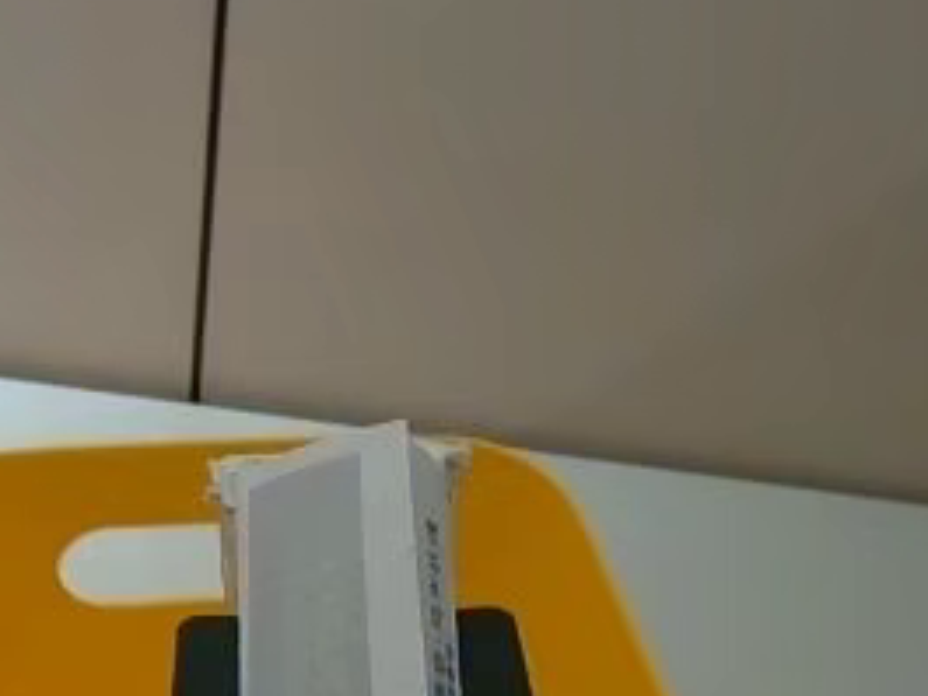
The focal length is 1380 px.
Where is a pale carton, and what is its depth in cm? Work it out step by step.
Location: (341, 666)
Edge pixels: (238, 689), (455, 679)
Apparent span = √((455 - 238)² + (689 - 679)²) = 217 px
Real span ≈ 2.5 cm
Depth = focal length · real span / apparent span = 1380 · 2.5 / 217 = 15.9 cm
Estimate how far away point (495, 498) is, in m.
0.398
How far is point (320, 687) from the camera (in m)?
0.153
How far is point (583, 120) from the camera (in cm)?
47.2
